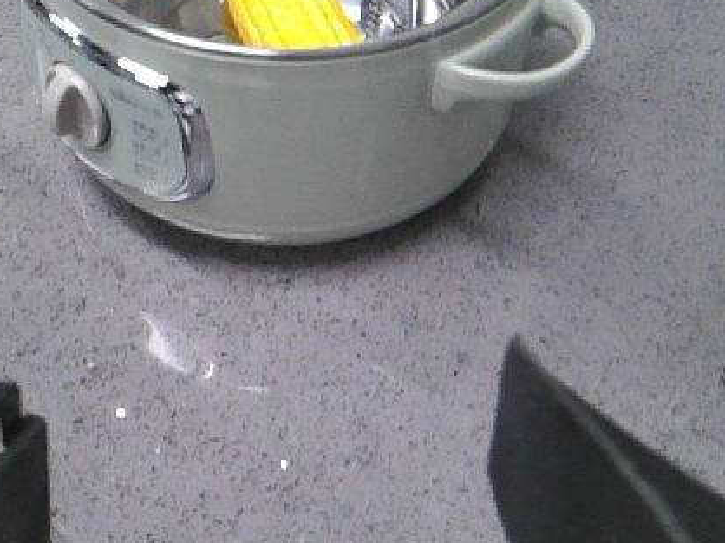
> Which vertical direction in the image takes the gripper away from the corn @ <281, 2>, down or up?
down
> Say right or left: where is the corn @ <281, 2> relative to the gripper jaws in the photo?
right
